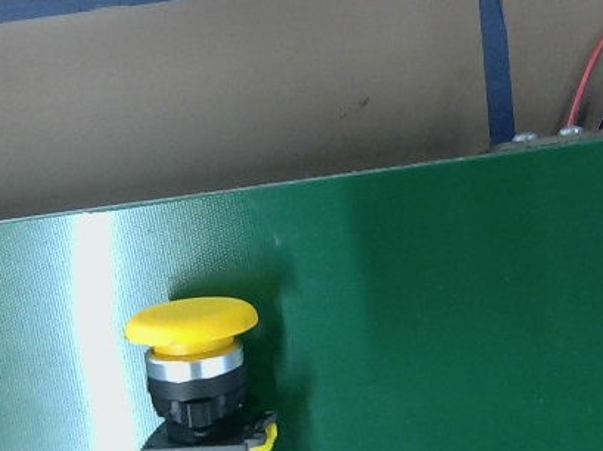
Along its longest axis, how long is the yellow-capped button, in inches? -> 1.6 in
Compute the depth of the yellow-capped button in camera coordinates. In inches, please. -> 8.0 in
